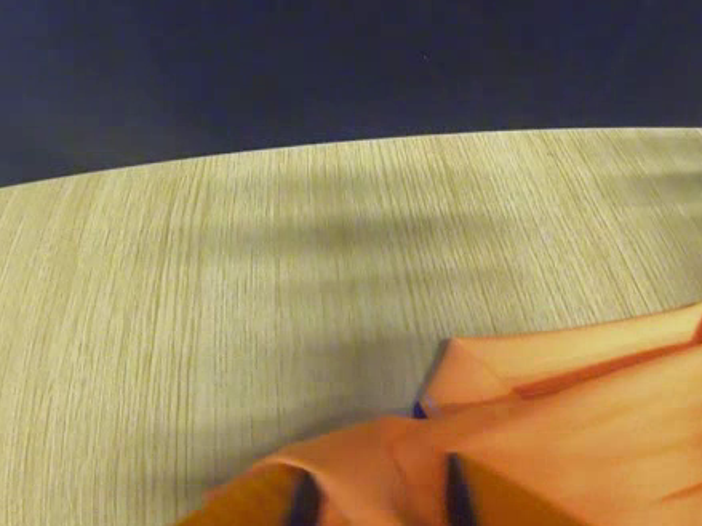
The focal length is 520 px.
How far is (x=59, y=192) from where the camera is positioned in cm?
36.5

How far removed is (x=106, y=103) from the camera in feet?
0.933

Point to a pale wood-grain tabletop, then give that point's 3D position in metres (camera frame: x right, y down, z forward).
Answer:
[125,306], at (-0.141, 0.031, 0.298)

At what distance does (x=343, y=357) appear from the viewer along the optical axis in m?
0.267

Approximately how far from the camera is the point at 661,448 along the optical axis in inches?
7.80

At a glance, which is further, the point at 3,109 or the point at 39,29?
the point at 3,109

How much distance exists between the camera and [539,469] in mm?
198

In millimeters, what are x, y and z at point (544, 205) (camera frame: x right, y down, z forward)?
(130, -44, 325)

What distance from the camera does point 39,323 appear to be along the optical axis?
0.293 metres

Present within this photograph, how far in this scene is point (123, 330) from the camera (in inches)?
11.29

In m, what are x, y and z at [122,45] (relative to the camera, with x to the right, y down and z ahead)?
(-0.130, -0.137, 0.243)

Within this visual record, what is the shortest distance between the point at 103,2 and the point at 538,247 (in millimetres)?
302

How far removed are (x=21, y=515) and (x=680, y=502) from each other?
13.49 inches

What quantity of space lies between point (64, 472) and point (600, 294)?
0.328 metres

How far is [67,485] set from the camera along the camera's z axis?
0.224 metres

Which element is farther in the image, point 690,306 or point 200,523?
point 690,306

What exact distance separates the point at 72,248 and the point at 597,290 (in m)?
0.353

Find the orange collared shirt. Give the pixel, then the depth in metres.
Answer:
(637, 434), 0.203 metres
